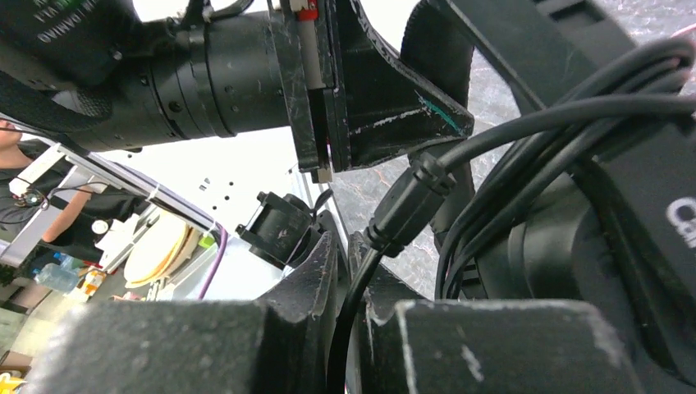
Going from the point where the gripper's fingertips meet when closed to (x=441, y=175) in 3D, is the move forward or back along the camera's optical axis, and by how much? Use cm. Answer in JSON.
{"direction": "back", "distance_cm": 5.7}

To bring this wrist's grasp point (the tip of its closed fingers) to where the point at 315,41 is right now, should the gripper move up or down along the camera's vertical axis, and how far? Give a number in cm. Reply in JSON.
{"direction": "up", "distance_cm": 8.1}

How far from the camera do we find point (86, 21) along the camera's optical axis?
0.137m

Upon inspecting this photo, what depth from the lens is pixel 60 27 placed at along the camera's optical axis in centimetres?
13.2

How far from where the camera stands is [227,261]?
0.735 metres

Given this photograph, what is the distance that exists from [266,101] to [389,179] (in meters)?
0.402

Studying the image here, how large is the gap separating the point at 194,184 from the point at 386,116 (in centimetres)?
32.2

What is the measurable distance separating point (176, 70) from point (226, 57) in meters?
0.023

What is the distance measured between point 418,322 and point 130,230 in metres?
1.438

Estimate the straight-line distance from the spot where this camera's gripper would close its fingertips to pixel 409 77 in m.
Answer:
0.084

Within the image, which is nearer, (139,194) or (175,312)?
(175,312)

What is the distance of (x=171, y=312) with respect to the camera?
3.3cm

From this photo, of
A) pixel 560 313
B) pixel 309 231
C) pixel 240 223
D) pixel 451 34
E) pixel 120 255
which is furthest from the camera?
pixel 120 255

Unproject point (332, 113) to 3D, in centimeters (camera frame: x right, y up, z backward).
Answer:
(-0.6, 4.0, -16.7)

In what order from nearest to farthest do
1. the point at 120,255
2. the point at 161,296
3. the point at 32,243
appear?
1. the point at 32,243
2. the point at 161,296
3. the point at 120,255

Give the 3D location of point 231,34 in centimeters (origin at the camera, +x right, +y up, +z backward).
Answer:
(-5.1, 7.2, -15.6)

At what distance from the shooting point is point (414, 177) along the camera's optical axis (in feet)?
0.310

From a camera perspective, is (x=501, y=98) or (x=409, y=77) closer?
(x=409, y=77)

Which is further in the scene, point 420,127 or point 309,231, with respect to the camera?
point 309,231

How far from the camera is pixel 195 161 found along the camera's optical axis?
433 mm

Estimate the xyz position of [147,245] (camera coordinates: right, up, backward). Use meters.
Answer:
(-0.507, -0.122, -0.899)

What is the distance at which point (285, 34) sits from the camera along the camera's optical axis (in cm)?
13.9

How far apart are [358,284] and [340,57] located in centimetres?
10.3

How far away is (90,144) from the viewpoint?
177 mm

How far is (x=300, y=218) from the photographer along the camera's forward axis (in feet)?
1.440

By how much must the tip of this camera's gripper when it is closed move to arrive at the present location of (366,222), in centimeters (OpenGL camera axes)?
(3.2, -1.9, -38.2)
